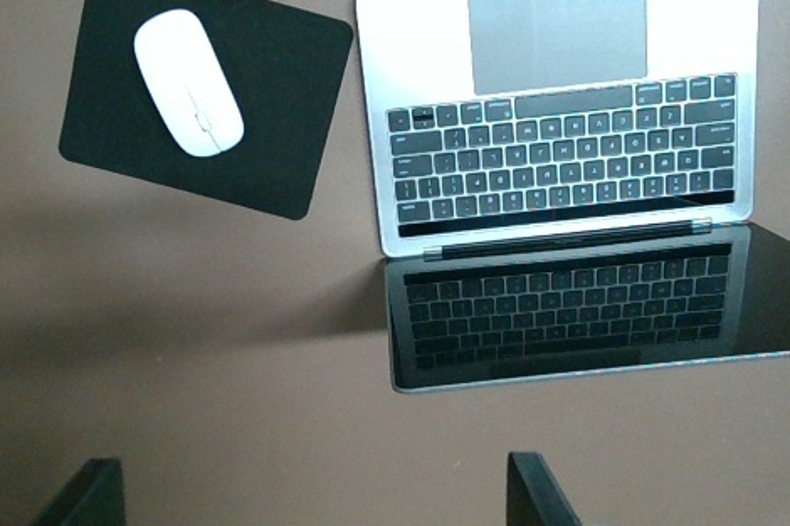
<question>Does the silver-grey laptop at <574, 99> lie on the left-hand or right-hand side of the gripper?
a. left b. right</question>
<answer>b. right</answer>
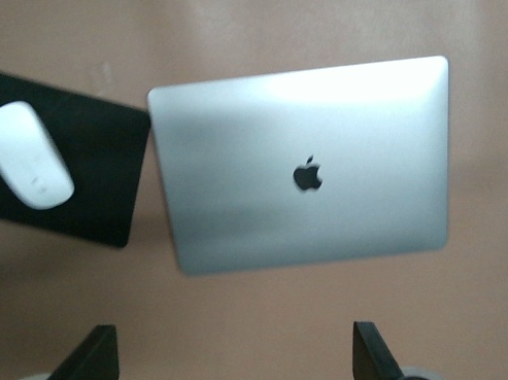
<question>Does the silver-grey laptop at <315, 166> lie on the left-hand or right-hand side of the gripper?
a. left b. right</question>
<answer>b. right</answer>
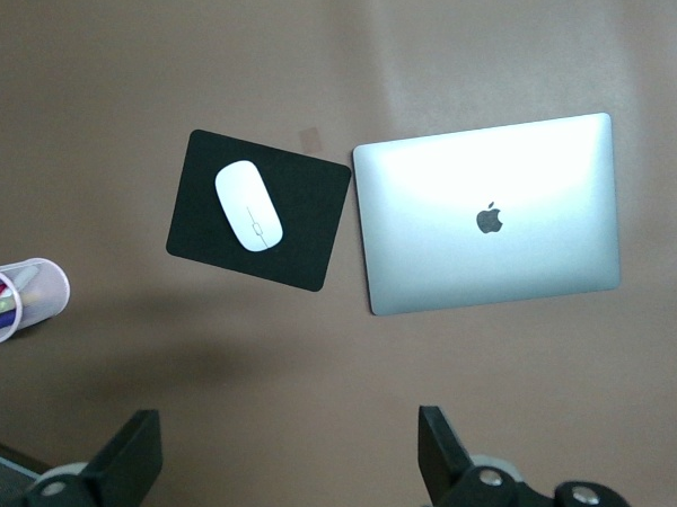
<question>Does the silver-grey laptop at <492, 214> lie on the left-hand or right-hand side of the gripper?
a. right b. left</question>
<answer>a. right</answer>
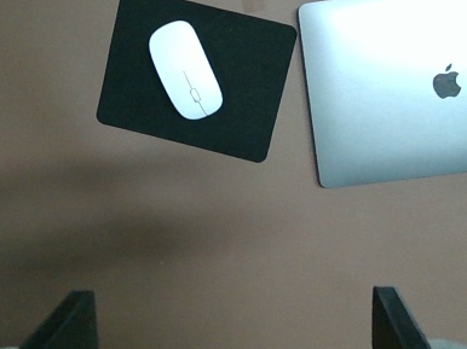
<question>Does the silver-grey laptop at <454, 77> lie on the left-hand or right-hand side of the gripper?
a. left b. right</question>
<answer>b. right</answer>
